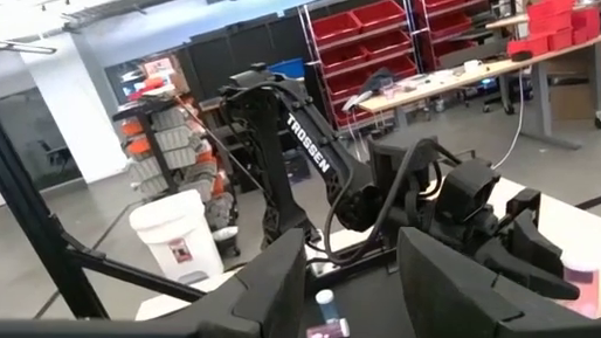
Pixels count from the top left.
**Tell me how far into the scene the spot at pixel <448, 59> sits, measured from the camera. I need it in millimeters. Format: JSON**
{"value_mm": 2959}

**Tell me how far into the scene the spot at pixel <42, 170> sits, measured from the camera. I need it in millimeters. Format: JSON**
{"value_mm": 5197}

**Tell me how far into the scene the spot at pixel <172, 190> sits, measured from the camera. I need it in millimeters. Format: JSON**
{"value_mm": 2624}

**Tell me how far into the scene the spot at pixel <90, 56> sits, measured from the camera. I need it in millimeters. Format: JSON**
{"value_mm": 4941}

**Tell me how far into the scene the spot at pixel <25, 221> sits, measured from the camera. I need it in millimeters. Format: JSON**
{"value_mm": 589}

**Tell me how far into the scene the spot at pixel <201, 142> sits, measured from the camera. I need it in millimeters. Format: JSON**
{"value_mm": 2853}

